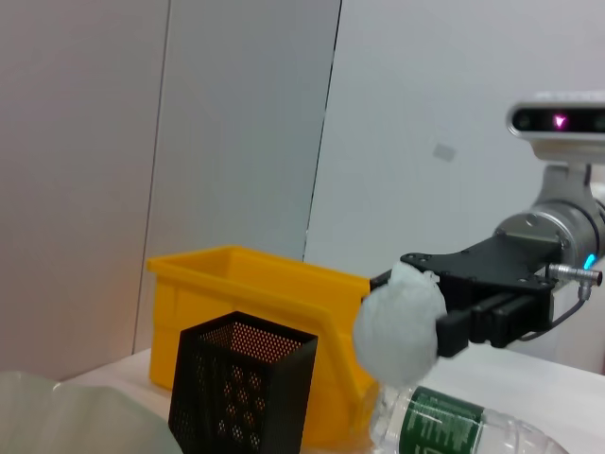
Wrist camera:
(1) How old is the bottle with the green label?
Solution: I can't tell from a photo.
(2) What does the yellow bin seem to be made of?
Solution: Plastic, by the look of it.
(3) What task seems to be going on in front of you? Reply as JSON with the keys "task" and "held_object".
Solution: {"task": "a robot arm seems to be picking up or moving an object at a table", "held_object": "a soft-looking white item"}
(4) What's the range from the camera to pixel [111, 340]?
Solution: 58.0cm
